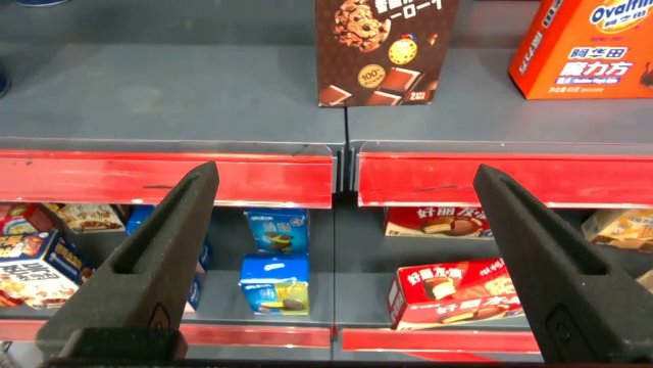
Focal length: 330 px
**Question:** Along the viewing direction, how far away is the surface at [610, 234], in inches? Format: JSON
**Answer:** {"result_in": 23.4}

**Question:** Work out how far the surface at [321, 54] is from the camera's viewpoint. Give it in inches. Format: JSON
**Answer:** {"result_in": 9.0}

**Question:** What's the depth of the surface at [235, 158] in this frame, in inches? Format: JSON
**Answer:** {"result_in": 9.4}

